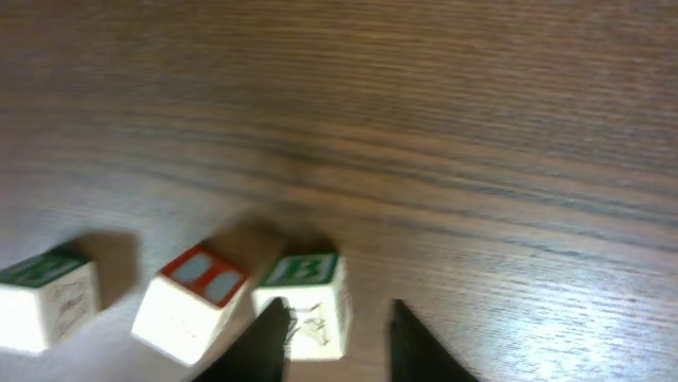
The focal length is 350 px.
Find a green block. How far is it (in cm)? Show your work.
Location: (300, 270)
Opposite edges: (272, 271), (334, 268)
Apparent size = sqrt((334 - 272)**2 + (271 - 268)**2) = 62 px
True size ~ 2.6 cm
Depth = focal length * true size / apparent size = 350 * 2.6 / 62 = 14.7 cm
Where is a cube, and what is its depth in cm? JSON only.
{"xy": [194, 292], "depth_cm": 13.2}
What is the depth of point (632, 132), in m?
0.12
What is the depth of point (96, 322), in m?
0.18
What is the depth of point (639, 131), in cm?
12.2
